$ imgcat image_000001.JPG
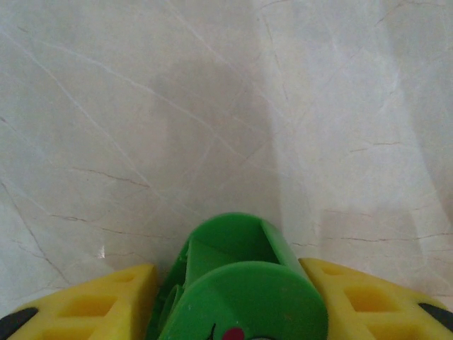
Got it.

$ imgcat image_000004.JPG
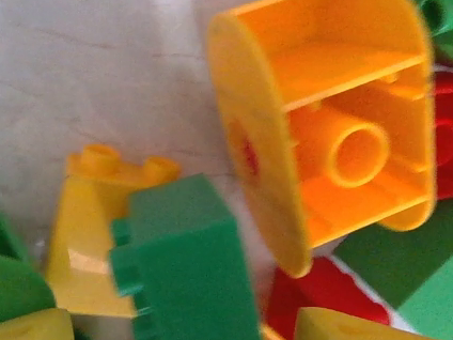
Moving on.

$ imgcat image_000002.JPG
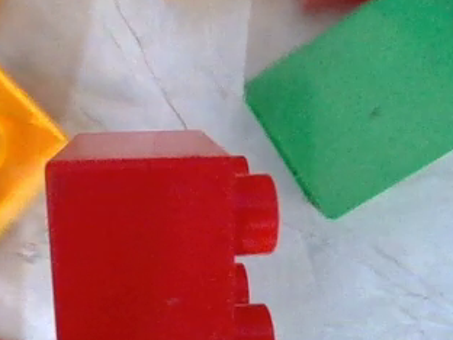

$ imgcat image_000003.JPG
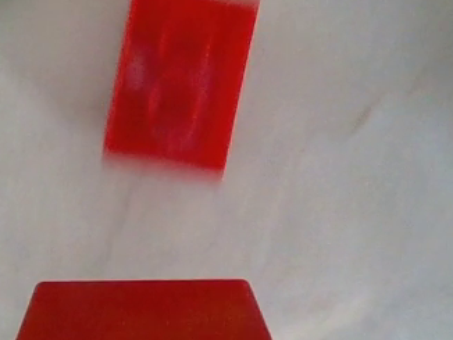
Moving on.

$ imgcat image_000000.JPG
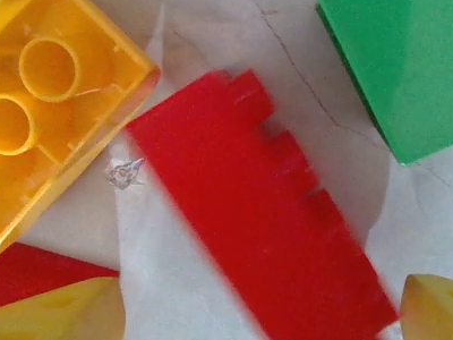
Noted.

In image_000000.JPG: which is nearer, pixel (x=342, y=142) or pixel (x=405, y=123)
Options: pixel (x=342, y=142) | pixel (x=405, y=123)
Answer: pixel (x=405, y=123)
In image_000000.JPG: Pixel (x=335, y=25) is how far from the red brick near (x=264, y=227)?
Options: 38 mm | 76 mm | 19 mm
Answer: 38 mm
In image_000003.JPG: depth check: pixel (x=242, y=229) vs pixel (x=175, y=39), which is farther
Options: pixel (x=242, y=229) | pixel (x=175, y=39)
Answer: pixel (x=242, y=229)
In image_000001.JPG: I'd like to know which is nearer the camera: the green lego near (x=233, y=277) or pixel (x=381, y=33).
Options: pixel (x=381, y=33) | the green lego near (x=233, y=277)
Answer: the green lego near (x=233, y=277)
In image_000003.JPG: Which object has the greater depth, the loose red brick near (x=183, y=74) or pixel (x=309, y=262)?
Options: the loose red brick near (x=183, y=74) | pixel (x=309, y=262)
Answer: pixel (x=309, y=262)
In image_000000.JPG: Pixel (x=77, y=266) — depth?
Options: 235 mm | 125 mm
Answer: 125 mm
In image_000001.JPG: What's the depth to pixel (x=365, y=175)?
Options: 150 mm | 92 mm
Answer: 92 mm
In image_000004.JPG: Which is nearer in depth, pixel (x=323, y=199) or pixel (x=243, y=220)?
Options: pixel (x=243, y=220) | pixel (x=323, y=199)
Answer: pixel (x=323, y=199)
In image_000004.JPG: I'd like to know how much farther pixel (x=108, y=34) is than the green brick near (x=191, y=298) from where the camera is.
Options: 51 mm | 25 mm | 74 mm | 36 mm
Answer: 25 mm
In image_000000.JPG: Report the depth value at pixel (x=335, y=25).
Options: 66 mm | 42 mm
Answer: 66 mm
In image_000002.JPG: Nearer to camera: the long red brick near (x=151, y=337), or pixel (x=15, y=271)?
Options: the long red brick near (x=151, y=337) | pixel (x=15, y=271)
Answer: the long red brick near (x=151, y=337)
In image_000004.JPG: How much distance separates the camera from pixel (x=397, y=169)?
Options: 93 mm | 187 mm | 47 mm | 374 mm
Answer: 93 mm
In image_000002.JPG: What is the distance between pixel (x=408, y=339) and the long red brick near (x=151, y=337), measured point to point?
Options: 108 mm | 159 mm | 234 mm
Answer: 108 mm
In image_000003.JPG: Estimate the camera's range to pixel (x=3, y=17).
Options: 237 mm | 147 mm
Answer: 147 mm
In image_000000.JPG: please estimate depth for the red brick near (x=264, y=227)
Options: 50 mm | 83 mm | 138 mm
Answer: 83 mm
